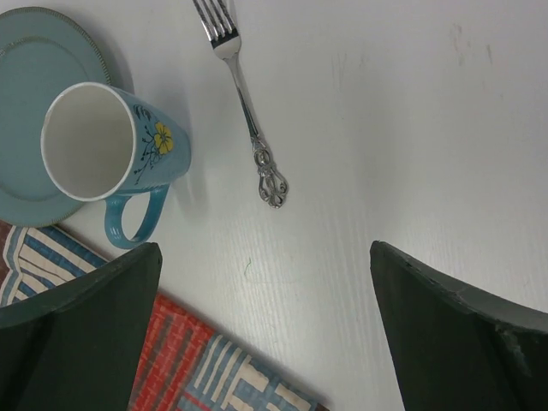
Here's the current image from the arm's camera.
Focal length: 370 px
1. Which side of the image centre has room free of the blue mug, left or right?
right
2. Which way could the ornate handle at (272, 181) slide in the image and risk hitting the blue mug, right or left?
left
